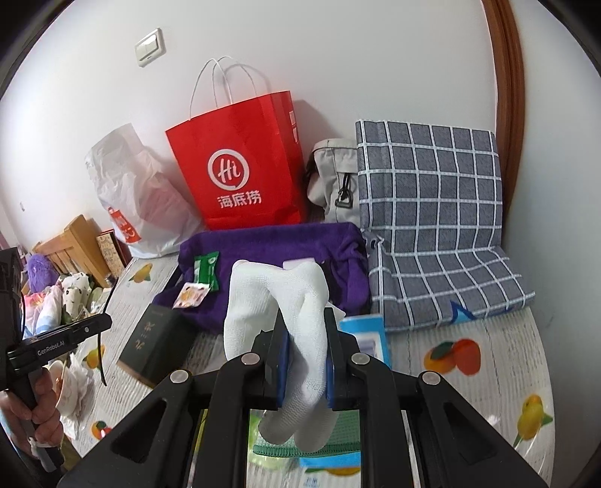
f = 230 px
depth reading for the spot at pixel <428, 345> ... 248 mm.
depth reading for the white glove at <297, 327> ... 97 mm.
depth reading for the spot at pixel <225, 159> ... 375 mm.
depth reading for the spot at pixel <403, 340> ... 261 mm.
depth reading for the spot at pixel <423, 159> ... 297 mm.
